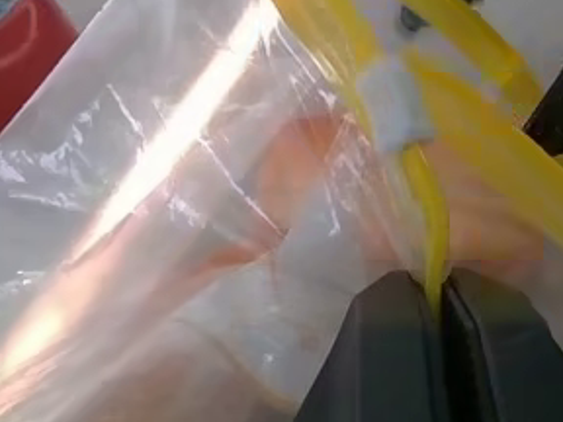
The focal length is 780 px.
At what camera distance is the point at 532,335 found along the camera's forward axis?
0.240ft

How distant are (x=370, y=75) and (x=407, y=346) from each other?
0.040m

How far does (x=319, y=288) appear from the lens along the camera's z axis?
12.3 centimetres

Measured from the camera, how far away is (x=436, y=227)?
91mm

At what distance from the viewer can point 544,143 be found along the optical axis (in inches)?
6.66

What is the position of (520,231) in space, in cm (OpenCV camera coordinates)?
(3.8, 0.3, 12.2)

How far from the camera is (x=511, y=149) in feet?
0.361

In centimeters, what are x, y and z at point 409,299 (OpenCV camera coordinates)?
(1.4, 1.0, 8.2)

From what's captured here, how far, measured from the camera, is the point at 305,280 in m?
0.124

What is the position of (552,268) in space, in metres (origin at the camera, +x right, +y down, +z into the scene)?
(0.047, 0.010, 0.131)

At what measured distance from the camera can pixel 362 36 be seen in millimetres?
104

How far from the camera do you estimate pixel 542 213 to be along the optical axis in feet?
0.376

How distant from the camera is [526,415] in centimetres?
6.5
